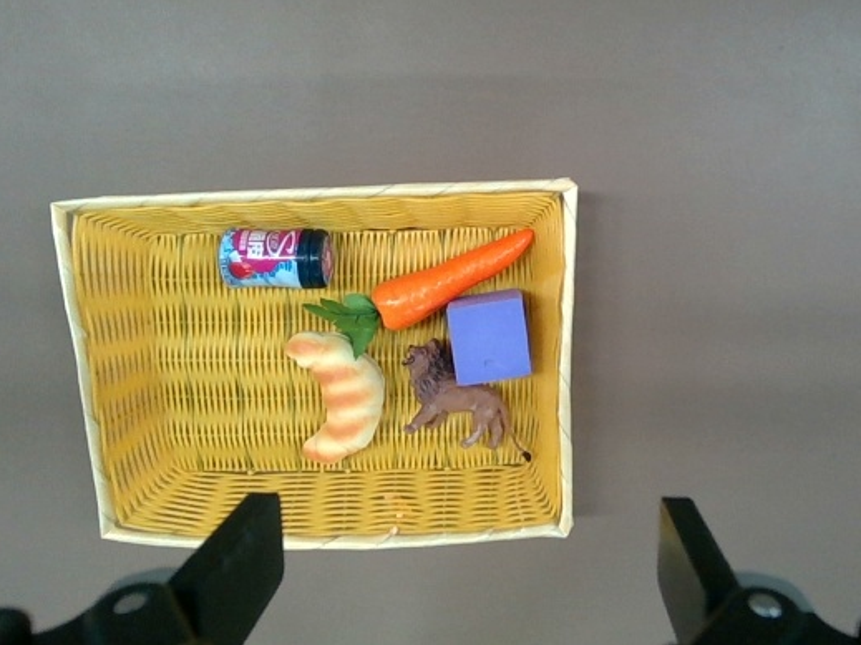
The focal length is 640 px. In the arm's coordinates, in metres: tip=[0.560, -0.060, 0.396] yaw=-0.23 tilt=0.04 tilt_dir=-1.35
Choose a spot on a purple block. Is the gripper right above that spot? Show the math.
Purple block: at (488, 324)
Going straight down, the gripper lands at: (494, 279)
Error right in the picture ~ -0.005 m
Error up in the picture ~ -0.027 m
Picture right, in the arm's axes = (cos(yaw), sin(yaw)) = (cos(-0.23), sin(-0.23)) = (0.974, -0.228)
Picture up, in the arm's axes = (-sin(yaw), cos(yaw)) = (0.228, 0.974)
Move = error right * picture right + error up * picture up = -0.005 * (0.974, -0.228) + (-0.027) * (0.228, 0.974) = (-0.011, -0.025) m
Goal = tip + move = (0.560, -0.060) + (-0.011, -0.025) = (0.549, -0.085) m
Length of the move = sqrt((-0.011)**2 + (-0.025)**2) = 0.027 m
Lined up (within 0.02 m)? 0.027 >= 0.02, so no
